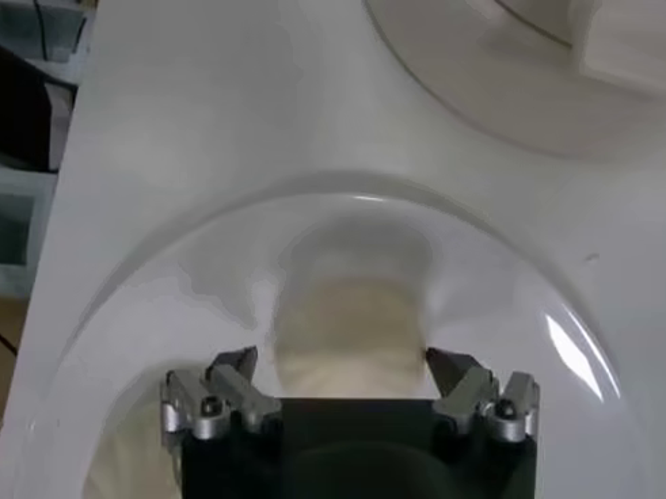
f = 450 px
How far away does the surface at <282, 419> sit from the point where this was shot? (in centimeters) 15.4cm
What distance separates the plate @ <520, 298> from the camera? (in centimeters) 25.0cm
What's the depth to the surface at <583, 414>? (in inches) 9.8in
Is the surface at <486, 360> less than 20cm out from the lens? No
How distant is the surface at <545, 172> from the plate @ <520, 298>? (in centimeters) 9.0cm
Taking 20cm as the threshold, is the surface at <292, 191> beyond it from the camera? Yes
